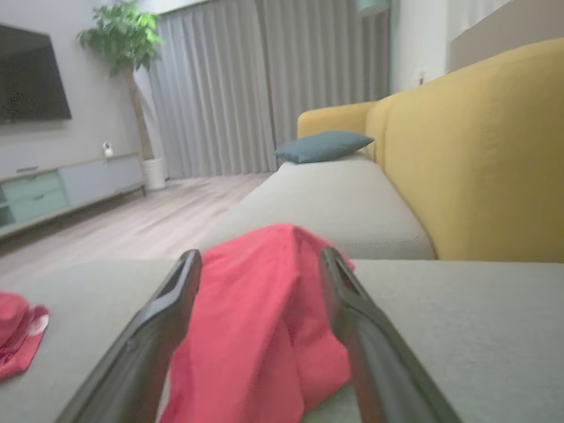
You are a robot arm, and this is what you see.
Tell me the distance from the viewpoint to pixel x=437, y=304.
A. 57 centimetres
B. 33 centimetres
B
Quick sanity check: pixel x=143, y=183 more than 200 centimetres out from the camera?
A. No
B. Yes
B
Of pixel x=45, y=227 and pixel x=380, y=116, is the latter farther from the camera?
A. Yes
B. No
B
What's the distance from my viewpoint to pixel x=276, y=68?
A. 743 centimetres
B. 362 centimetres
B
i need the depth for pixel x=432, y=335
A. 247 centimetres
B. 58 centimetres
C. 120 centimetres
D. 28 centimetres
D
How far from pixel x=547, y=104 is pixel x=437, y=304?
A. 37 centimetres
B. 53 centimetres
A
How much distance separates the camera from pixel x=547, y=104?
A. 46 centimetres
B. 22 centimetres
A
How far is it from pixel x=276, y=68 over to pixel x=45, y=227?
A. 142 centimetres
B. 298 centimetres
B
